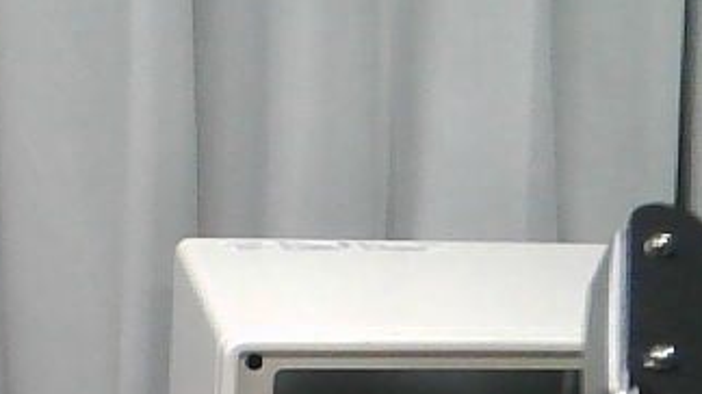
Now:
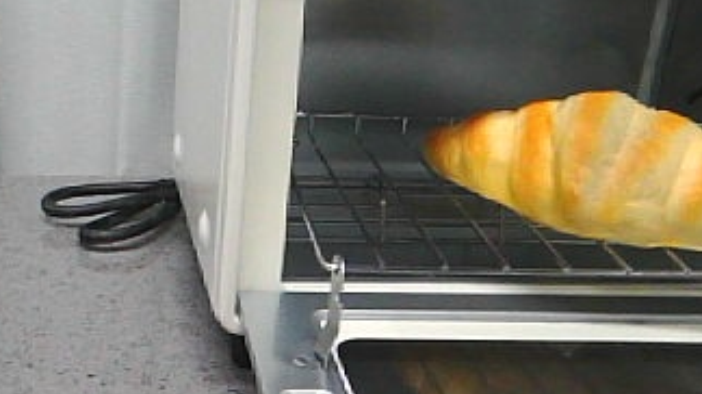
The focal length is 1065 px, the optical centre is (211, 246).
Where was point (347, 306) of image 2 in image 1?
out of view
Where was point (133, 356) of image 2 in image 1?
out of view
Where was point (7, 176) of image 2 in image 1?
out of view
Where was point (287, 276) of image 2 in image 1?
out of view
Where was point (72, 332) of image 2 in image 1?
out of view
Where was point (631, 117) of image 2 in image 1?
out of view
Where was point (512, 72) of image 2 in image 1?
[454, 393]
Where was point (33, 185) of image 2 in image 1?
out of view
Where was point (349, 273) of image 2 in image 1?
out of view
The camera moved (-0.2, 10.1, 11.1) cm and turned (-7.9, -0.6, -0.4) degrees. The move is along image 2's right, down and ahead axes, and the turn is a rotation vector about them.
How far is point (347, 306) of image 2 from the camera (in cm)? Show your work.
Match in image 1: out of view, so can't triangulate
Depth ≈ 42.7 cm
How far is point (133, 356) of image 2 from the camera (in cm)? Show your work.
Match in image 1: out of view, so can't triangulate
Depth ≈ 46.7 cm
